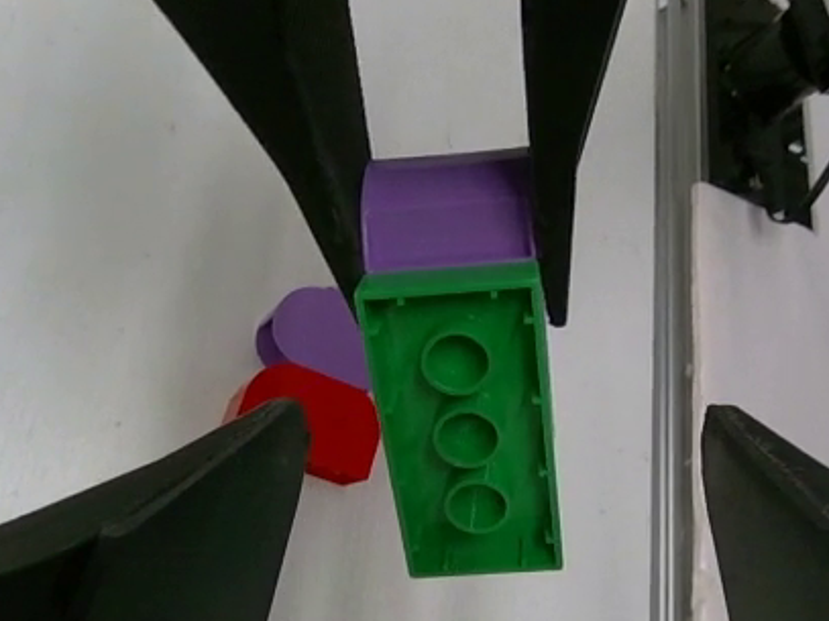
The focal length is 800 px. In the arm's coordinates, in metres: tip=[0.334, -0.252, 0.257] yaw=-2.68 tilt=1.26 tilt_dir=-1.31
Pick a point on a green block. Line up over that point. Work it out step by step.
Green block: at (455, 343)
Spot straight below the gripper: (498, 421)
Gap right in the picture ≈ -0.010 m
Gap up in the picture ≈ 0.013 m
Picture right, in the arm's axes = (cos(yaw), sin(yaw)) = (cos(-2.68), sin(-2.68)) = (-0.895, -0.445)
Picture up, in the arm's axes = (-sin(yaw), cos(yaw)) = (0.445, -0.895)
Move = gap right × picture right + gap up × picture up = -0.010 × (-0.895, -0.445) + 0.013 × (0.445, -0.895) = (0.015, -0.007) m
Goal = tip + move = (0.334, -0.252) + (0.015, -0.007) = (0.349, -0.259) m
Distance to move = √(0.015² + (-0.007)²) = 0.017 m
Already lined up (within 0.02 m)? 0.017 < 0.02, so yes
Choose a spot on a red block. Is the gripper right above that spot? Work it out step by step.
Red block: at (343, 414)
Spot straight below the gripper: (498, 421)
Gap right in the picture ≈ 0.042 m (measured in the arm's xy plane; from this camera angle, the point appears left of the landing spot)
Gap up in the picture ≈ 0.046 m
Picture right, in the arm's axes = (cos(yaw), sin(yaw)) = (cos(-2.68), sin(-2.68)) = (-0.895, -0.445)
Picture up, in the arm's axes = (-sin(yaw), cos(yaw)) = (0.445, -0.895)
Move = gap right × picture right + gap up × picture up = 0.042 × (-0.895, -0.445) + 0.046 × (0.445, -0.895) = (-0.017, -0.060) m
Goal = tip + move = (0.334, -0.252) + (-0.017, -0.060) = (0.317, -0.312) m
Distance to move = √((-0.017)² + (-0.060)²) = 0.062 m
Lined up (within 0.02 m)? 0.062 ≥ 0.02, so no
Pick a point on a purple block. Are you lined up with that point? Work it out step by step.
Purple block: at (436, 212)
Spot straight below the gripper: (498, 421)
Gap right in the picture ≈ -0.017 m
Gap up in the picture ≈ 0.035 m
Picture right, in the arm's axes = (cos(yaw), sin(yaw)) = (cos(-2.68), sin(-2.68)) = (-0.895, -0.445)
Picture up, in the arm's axes = (-sin(yaw), cos(yaw)) = (0.445, -0.895)
Move = gap right × picture right + gap up × picture up = -0.017 × (-0.895, -0.445) + 0.035 × (0.445, -0.895) = (0.031, -0.024) m
Goal = tip + move = (0.334, -0.252) + (0.031, -0.024) = (0.365, -0.276) m
Distance to move = √(0.031² + (-0.024)²) = 0.039 m
Lined up (within 0.02 m)? 0.039 ≥ 0.02, so no
